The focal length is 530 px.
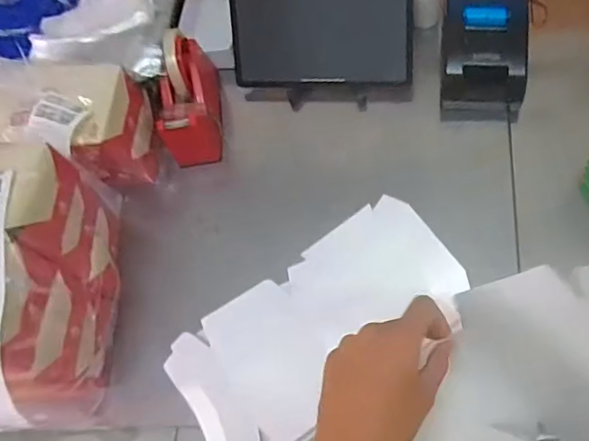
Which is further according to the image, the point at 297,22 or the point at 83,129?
the point at 297,22

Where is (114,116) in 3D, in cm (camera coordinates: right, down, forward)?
(-20.8, -12.3, 68.6)

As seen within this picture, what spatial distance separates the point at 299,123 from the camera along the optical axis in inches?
31.20

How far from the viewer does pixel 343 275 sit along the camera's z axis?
25.22 inches

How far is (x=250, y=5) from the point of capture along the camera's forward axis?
0.743 metres

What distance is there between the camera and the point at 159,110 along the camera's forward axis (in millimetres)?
776

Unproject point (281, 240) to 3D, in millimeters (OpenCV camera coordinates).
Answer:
(-15, 30, 828)

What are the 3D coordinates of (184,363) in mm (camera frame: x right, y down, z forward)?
(-118, 159, 615)

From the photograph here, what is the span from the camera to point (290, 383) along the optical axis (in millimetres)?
601

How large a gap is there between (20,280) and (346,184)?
1.418ft

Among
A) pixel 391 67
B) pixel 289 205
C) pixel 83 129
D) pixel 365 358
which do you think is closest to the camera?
pixel 365 358

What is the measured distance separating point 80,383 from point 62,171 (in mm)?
229

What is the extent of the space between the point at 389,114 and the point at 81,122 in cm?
39.4

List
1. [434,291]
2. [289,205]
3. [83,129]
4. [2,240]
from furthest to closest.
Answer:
[289,205] → [83,129] → [434,291] → [2,240]

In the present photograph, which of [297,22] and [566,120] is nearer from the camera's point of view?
[297,22]

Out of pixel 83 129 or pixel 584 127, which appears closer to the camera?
pixel 83 129

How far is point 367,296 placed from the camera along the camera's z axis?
24.56 inches

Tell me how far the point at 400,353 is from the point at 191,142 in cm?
44.8

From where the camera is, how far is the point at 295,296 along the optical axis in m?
0.642

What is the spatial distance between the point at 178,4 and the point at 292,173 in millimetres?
289

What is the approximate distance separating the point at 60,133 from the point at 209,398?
33.6 cm

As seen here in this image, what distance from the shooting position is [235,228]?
83.1 cm

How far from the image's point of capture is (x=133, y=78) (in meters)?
0.736
